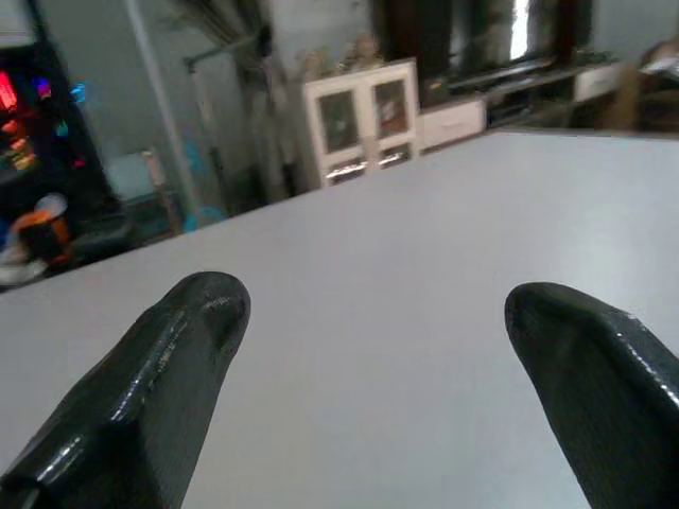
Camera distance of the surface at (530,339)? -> 9.4 centimetres
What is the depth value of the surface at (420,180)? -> 84.1 centimetres
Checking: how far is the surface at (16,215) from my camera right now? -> 88.3 centimetres
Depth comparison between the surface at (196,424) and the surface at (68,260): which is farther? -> the surface at (68,260)
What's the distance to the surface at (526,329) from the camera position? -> 9.6 centimetres
